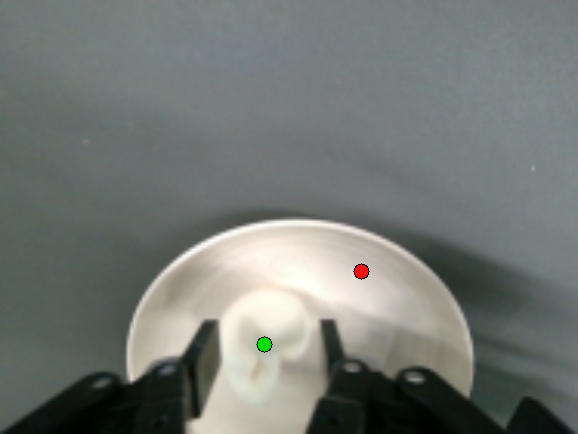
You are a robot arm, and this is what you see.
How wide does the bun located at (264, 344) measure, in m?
approximately 0.050 m

